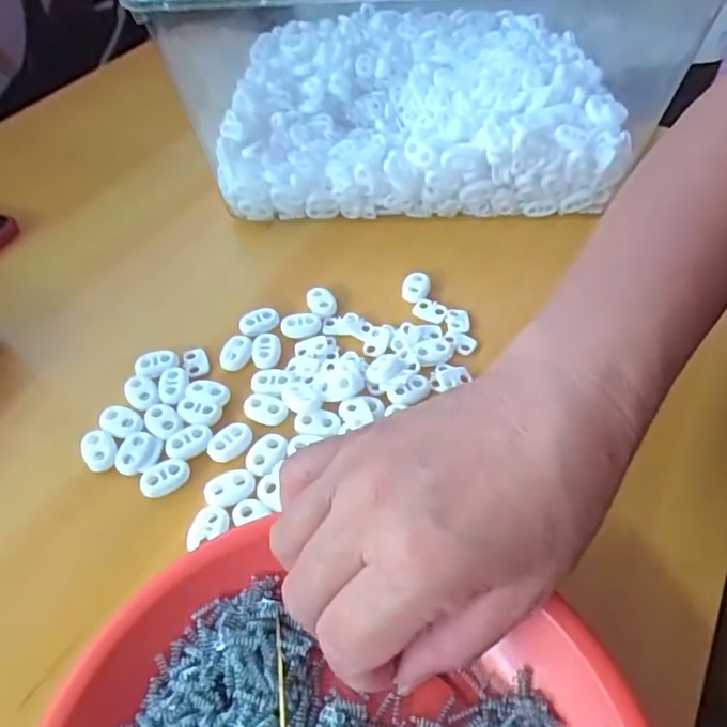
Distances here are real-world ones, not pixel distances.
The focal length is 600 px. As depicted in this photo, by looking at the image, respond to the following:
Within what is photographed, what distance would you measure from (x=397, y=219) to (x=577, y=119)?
5.07 inches

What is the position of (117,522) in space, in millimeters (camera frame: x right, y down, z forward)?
(-110, 71, 270)

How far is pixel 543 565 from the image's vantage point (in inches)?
6.99

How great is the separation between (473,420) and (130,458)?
171mm

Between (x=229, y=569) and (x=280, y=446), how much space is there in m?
0.07

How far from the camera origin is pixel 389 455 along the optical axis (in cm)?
19.2

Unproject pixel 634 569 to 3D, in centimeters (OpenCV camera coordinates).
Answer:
(10.8, 8.2, 24.0)

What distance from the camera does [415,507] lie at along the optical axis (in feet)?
0.57

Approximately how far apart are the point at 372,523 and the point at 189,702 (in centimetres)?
9.8

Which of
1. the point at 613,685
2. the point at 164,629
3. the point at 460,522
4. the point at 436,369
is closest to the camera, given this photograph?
the point at 460,522

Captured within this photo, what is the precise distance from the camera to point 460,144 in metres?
0.36

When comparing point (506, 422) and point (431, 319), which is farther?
point (431, 319)

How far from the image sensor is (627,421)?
188 millimetres

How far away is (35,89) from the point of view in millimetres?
854

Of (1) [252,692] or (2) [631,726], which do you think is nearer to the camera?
(2) [631,726]

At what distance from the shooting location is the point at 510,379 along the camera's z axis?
20.0 centimetres

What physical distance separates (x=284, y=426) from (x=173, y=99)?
0.32 meters

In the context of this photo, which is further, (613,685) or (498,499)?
(613,685)

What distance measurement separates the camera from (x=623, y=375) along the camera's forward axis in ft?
0.62

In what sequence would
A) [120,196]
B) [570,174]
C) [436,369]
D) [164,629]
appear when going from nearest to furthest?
[164,629]
[436,369]
[570,174]
[120,196]

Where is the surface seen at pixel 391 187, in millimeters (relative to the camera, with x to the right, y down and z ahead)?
(18, -109, 374)

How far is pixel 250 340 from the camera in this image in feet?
1.08

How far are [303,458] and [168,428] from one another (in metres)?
0.11
